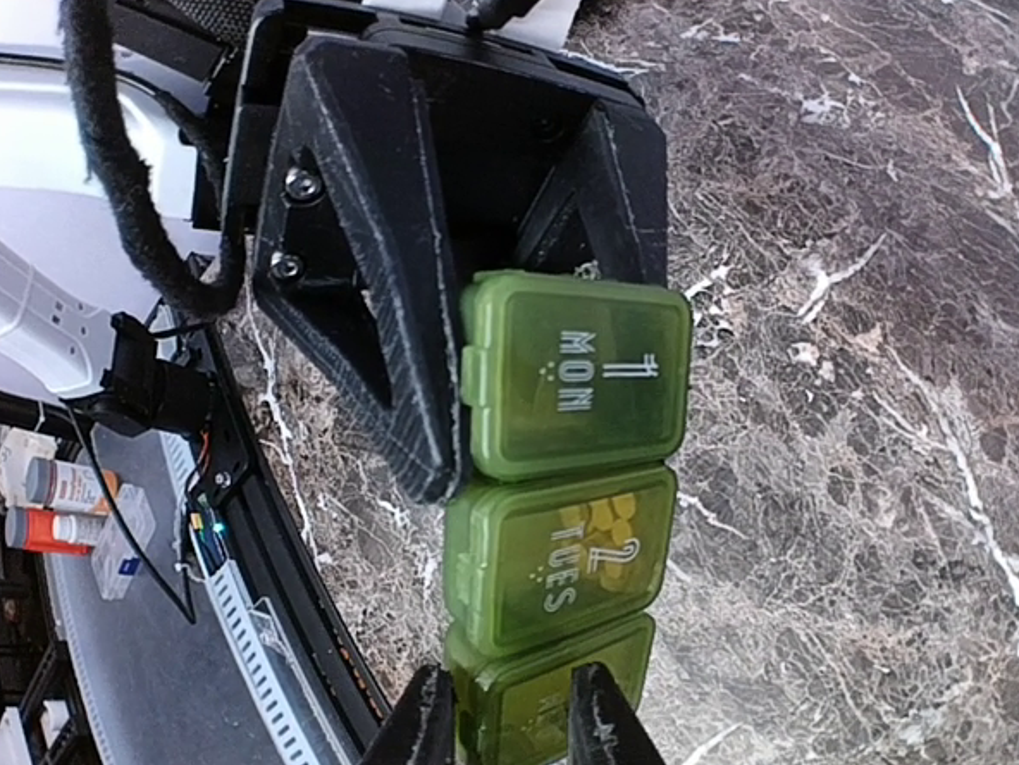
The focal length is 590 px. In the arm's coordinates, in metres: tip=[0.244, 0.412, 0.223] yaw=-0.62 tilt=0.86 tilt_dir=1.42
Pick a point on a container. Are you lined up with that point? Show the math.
Container: at (549, 559)
Where the gripper would land, going straight down: (511, 688)
Error right in the image ≈ 0.012 m
Error up in the image ≈ 0.022 m
Image right, in the arm's axes = (cos(yaw), sin(yaw)) = (cos(-0.62), sin(-0.62)) = (0.814, -0.581)
Image up, in the arm's axes = (-sin(yaw), cos(yaw)) = (0.581, 0.814)
Move = error right × image right + error up × image up = 0.012 × (0.814, -0.581) + 0.022 × (0.581, 0.814) = (0.023, 0.011) m
Target = tip + move = (0.244, 0.412) + (0.023, 0.011) = (0.267, 0.423) m
Length of the move = √(0.023² + 0.011²) = 0.025 m
Lined up (within 0.02 m)? 0.025 ≥ 0.02, so no
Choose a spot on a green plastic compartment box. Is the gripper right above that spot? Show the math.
Green plastic compartment box: at (577, 362)
Where the gripper would land, going straight down: (511, 688)
Error right in the image ≈ 0.021 m
Error up in the image ≈ 0.050 m
Image right, in the arm's axes = (cos(yaw), sin(yaw)) = (cos(-0.62), sin(-0.62)) = (0.814, -0.581)
Image up, in the arm's axes = (-sin(yaw), cos(yaw)) = (0.581, 0.814)
Move = error right × image right + error up × image up = 0.021 × (0.814, -0.581) + 0.050 × (0.581, 0.814) = (0.046, 0.028) m
Target = tip + move = (0.244, 0.412) + (0.046, 0.028) = (0.290, 0.440) m
Length of the move = √(0.046² + 0.028²) = 0.054 m
Lined up (within 0.02 m)? 0.054 ≥ 0.02, so no
